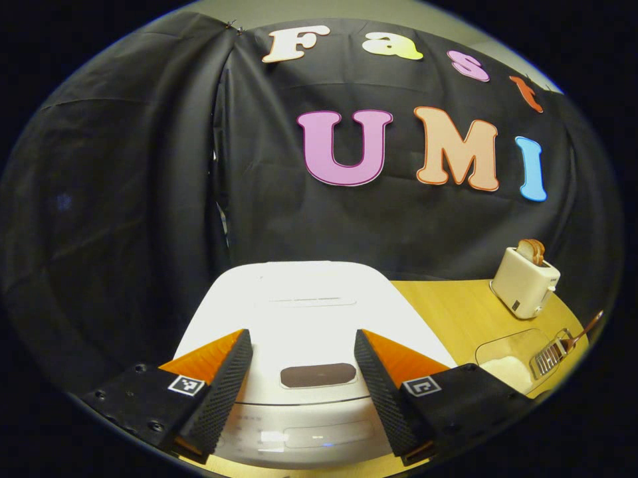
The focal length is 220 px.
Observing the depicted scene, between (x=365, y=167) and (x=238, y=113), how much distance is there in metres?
0.481

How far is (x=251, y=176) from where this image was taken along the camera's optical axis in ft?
2.091

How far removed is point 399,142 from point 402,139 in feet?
0.054

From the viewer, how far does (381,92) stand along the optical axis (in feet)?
1.704

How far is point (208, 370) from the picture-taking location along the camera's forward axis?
0.079m

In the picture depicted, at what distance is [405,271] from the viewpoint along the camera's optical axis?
707 mm

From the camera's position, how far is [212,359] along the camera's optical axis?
9.1 cm

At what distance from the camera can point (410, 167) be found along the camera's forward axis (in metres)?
0.590

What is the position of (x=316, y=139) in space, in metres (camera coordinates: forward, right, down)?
(0.627, -0.003, -0.373)

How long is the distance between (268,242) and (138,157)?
1.709 ft

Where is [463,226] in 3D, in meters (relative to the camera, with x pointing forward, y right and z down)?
(0.611, 0.501, -0.050)

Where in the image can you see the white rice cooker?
(306, 299)

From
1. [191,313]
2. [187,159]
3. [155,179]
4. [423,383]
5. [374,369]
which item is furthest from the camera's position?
[191,313]

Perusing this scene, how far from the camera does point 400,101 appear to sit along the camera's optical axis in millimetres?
514

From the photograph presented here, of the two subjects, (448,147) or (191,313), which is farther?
(191,313)

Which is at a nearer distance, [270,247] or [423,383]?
[423,383]

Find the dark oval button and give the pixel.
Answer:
(318, 375)

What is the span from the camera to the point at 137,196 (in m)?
0.383

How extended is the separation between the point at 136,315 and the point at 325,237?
0.646 metres
